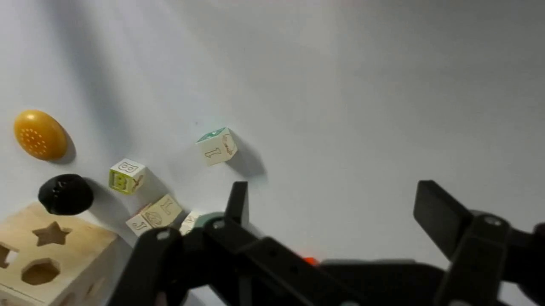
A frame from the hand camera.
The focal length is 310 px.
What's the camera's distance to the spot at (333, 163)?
about 35.3 centimetres
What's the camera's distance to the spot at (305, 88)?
about 32.4 centimetres
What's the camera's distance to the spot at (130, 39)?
about 34.1 centimetres
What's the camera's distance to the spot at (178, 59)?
about 34.0 centimetres
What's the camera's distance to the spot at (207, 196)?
about 41.0 centimetres
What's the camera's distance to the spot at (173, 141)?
about 38.5 centimetres
